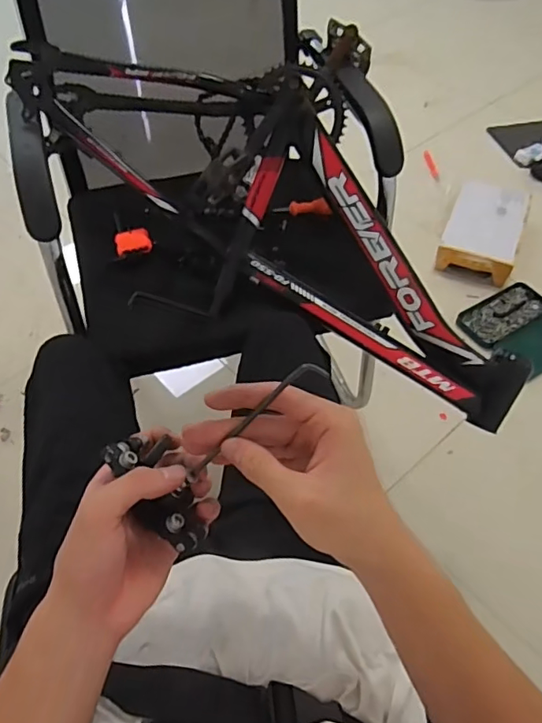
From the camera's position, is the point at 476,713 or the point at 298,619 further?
the point at 298,619

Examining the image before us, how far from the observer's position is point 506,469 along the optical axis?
1146 millimetres

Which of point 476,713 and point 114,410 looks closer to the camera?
point 476,713

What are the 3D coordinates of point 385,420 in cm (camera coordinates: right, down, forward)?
(26.2, 13.5, 123.5)

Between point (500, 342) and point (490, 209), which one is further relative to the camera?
point (490, 209)

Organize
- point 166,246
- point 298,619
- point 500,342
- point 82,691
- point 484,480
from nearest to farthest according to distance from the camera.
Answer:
point 82,691 → point 298,619 → point 166,246 → point 484,480 → point 500,342

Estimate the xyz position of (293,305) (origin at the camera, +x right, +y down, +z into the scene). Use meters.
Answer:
(0.032, -0.080, 0.788)

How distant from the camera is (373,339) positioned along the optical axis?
2.630 ft

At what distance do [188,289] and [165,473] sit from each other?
556 mm

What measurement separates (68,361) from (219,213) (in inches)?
16.45

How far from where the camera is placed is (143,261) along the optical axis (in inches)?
33.92

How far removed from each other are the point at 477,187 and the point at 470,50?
44.69 inches

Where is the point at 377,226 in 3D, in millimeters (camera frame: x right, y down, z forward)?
(152, -192, 783)

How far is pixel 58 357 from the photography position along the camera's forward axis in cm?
65.0

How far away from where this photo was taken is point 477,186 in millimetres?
1579

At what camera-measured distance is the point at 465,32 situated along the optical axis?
242.7 cm

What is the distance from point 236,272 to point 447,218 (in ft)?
3.344

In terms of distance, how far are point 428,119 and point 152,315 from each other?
162.9cm

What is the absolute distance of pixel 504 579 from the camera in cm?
107.8

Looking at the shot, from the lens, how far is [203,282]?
0.862 meters

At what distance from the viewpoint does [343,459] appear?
312mm

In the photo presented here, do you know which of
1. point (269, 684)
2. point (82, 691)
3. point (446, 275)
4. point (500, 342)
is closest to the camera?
point (82, 691)

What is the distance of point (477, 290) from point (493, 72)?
1251 mm
